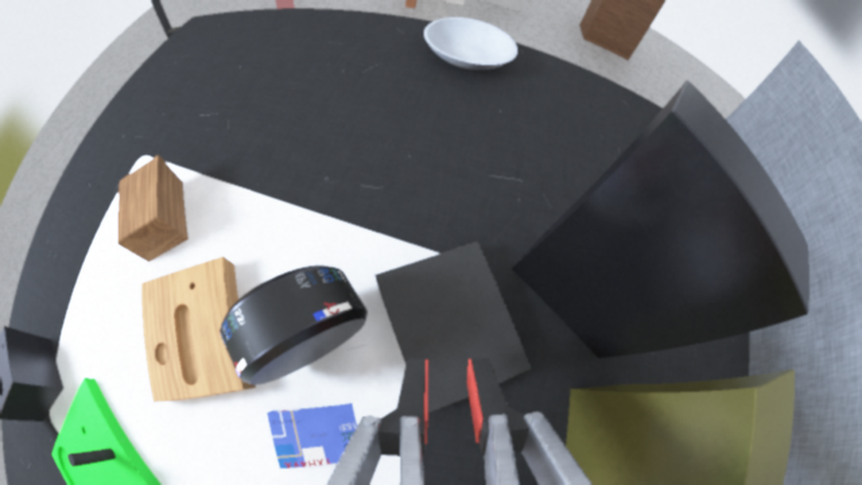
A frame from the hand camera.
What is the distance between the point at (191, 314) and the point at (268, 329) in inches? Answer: 4.6 inches
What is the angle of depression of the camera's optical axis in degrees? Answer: 67°
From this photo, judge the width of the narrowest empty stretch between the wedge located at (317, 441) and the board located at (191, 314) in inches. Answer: 0.8 inches
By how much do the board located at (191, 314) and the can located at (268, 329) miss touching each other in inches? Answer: 0.6 inches
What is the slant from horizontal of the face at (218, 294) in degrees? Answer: 2°
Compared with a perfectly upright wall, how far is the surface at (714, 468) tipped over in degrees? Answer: 0°
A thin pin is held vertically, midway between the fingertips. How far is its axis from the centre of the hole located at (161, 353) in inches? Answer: 8.2 inches
